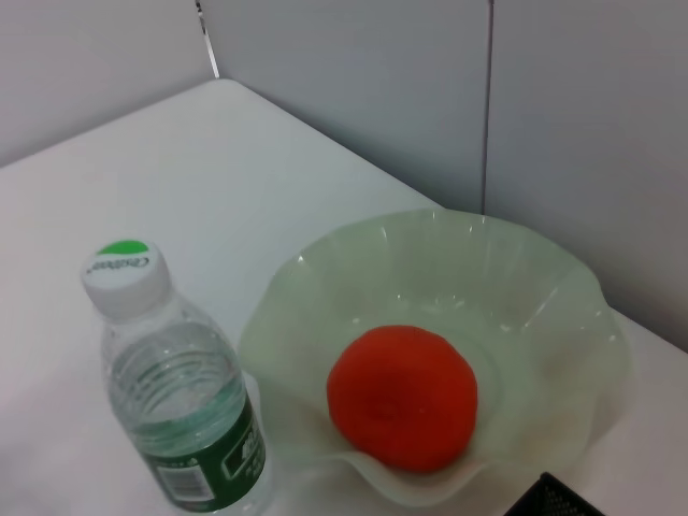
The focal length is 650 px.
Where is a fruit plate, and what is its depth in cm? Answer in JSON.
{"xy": [478, 280], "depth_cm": 44.2}
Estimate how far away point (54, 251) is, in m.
0.558
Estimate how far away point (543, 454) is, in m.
0.348
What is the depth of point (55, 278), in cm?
53.0
